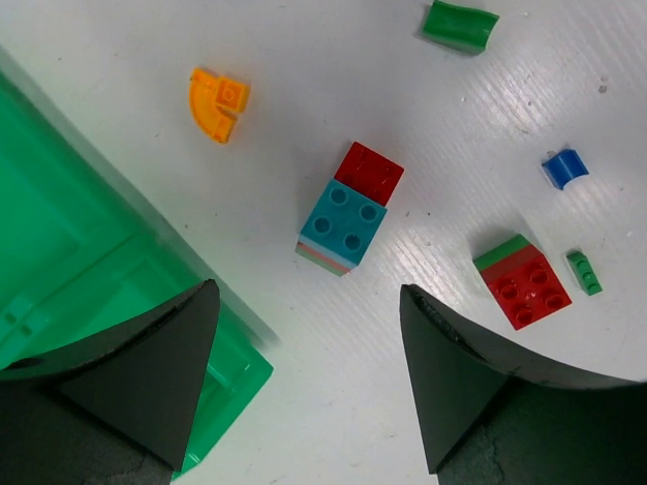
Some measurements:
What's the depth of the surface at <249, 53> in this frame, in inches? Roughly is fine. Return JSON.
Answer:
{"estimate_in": 9}
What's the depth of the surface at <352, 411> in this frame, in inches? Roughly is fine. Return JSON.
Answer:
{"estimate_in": 11}
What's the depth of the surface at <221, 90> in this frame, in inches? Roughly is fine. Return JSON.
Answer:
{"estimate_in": 9}
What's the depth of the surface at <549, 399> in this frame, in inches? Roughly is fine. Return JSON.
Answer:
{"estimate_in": 2}
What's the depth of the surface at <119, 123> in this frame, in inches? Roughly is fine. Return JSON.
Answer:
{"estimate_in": 10}
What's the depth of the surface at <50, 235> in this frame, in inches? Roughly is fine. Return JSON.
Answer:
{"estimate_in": 11}
